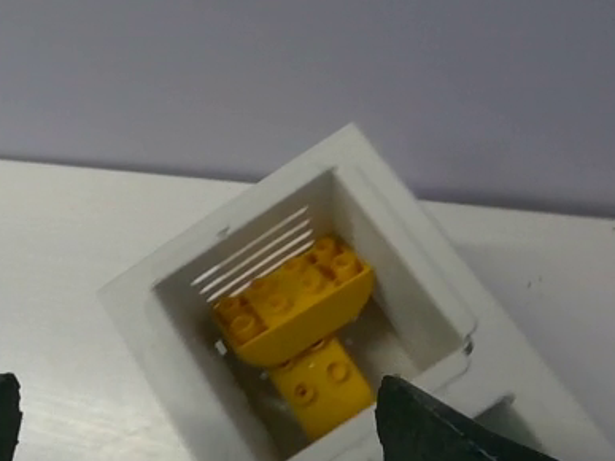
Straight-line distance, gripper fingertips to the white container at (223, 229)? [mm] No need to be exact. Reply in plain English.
Straight-line range from the fingertips to the white container at (223, 229): 80 millimetres.

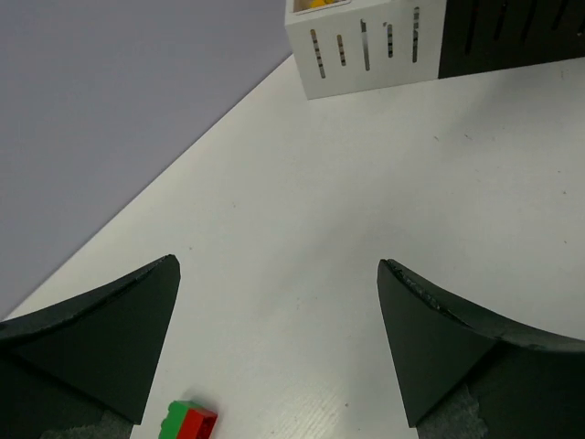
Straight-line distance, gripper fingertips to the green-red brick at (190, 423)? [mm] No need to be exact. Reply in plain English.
Straight-line range from the fingertips to the green-red brick at (190, 423): 279 millimetres.

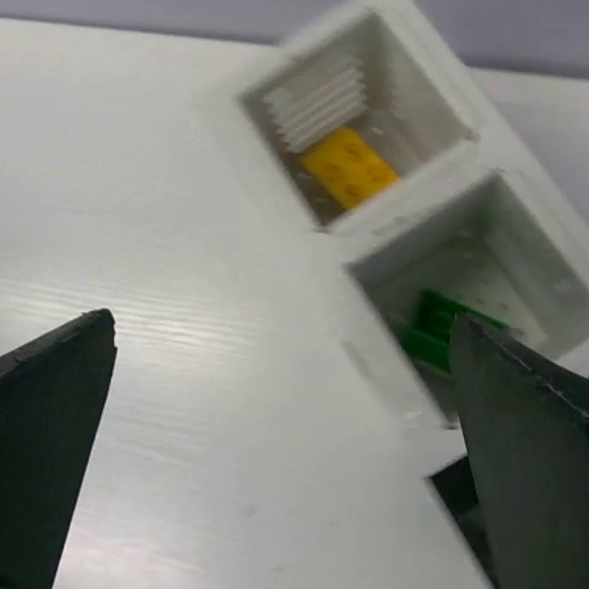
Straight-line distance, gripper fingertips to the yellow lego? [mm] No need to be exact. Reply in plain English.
Straight-line range from the fingertips to the yellow lego: 191 millimetres.

